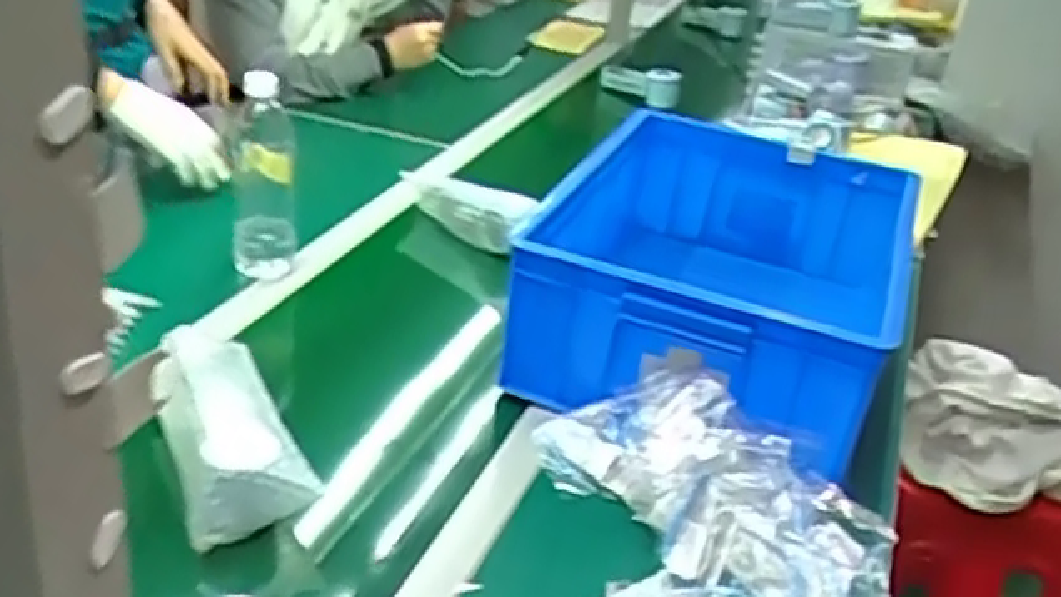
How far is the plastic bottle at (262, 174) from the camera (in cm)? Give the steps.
Endpoints: (263, 69), (262, 281)
True size ≈ 23.1 cm
Apparent size = √((263 - 262)² + (281 - 69)²) = 212 px
Focal length ≈ 1060 px
Depth = focal length × true size / apparent size = 1060 × 23.1 / 212 = 115.5 cm
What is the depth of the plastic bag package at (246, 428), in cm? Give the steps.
Endpoints: (168, 333), (263, 528)
True size ≈ 17.6 cm
Apparent size = √((263 - 168)² + (528 - 333)²) = 217 px
Depth = focal length × true size / apparent size = 1060 × 17.6 / 217 = 86.0 cm
